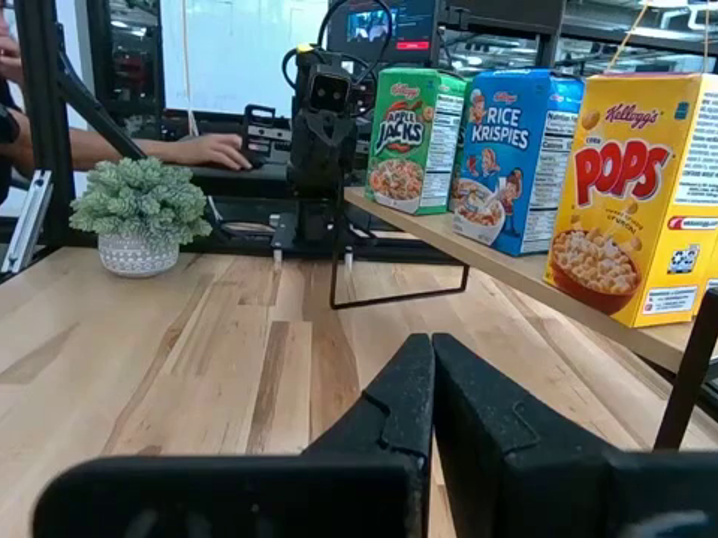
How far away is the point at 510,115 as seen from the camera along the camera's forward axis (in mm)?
327

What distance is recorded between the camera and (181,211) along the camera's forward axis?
0.610m

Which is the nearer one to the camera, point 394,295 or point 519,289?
point 519,289

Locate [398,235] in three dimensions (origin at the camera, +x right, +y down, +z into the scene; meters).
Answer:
(0.071, -0.059, 0.857)

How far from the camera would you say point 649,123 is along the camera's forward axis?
0.220m

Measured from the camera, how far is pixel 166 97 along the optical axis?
8.011 feet

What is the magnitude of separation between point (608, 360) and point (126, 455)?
46.3cm

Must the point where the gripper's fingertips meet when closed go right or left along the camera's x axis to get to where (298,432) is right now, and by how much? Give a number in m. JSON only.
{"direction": "left", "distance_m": 0.063}

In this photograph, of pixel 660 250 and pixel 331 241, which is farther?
pixel 331 241

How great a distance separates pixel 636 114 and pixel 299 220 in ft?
1.899

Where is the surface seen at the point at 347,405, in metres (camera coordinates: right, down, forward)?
(-0.009, 0.115, 0.409)

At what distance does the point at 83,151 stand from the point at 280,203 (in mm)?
356

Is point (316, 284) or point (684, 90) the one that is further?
point (316, 284)

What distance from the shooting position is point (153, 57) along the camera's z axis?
7.876ft

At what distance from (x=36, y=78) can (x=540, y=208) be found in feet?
2.169

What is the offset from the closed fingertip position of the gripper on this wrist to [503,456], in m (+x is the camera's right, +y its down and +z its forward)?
(0.000, 0.004, -0.051)

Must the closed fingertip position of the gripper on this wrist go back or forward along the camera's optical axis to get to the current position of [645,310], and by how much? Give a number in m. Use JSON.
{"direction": "forward", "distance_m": 0.122}

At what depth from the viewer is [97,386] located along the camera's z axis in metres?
0.413

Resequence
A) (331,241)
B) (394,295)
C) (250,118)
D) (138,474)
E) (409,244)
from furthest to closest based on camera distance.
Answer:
1. (409,244)
2. (331,241)
3. (394,295)
4. (250,118)
5. (138,474)

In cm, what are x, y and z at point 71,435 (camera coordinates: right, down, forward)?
(-20.4, 11.8, 35.5)

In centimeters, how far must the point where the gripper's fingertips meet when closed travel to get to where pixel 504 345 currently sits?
45.1

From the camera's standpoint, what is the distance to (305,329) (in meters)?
0.534

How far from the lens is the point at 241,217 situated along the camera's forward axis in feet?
3.014

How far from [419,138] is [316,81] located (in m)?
0.199

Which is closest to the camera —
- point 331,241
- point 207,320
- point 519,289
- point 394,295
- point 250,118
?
point 519,289

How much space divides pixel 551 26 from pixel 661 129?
122.1cm

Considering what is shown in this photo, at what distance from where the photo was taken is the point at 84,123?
731 mm
